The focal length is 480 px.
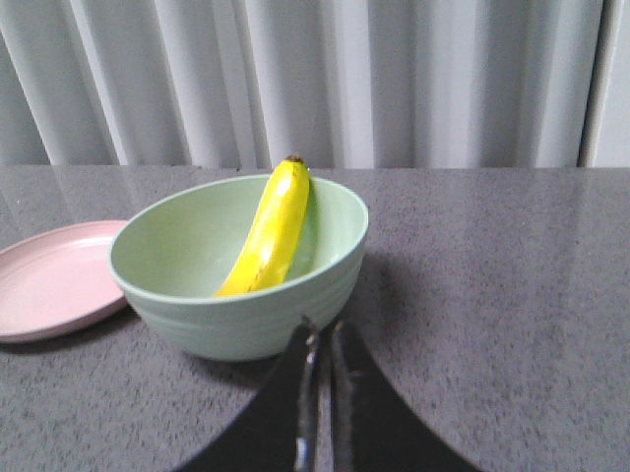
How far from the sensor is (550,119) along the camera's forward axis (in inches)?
24.31

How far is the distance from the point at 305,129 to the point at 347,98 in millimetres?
82

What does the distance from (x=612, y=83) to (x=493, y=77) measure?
0.436 feet

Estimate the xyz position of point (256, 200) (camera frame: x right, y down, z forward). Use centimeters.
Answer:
(-5.9, -2.4, 45.8)

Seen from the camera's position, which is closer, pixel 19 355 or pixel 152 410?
pixel 152 410

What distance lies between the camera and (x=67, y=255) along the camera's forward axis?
54.4 cm

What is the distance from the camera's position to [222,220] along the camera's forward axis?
45.7 centimetres

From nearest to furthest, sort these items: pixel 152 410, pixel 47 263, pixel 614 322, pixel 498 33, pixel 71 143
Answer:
pixel 152 410 < pixel 614 322 < pixel 47 263 < pixel 498 33 < pixel 71 143

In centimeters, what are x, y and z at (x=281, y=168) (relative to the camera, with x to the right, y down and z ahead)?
(-3.3, -5.0, 42.3)

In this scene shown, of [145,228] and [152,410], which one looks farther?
[145,228]

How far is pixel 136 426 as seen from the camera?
327mm

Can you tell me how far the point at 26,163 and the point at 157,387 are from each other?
2.394 ft

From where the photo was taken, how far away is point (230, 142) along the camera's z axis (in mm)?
778

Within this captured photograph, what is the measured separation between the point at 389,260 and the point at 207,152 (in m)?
0.417

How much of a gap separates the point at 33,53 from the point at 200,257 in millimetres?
561

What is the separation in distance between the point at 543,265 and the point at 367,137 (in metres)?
0.324

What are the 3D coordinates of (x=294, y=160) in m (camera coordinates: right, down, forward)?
(-0.021, -0.058, 0.427)

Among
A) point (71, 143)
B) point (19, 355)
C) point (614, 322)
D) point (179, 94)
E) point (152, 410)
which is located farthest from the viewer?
point (71, 143)

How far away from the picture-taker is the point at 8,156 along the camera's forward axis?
0.903 metres

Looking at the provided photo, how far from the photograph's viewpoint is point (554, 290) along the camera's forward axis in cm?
41.3

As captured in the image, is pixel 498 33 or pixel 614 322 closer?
pixel 614 322

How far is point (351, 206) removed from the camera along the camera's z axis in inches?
15.59

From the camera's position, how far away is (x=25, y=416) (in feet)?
1.128
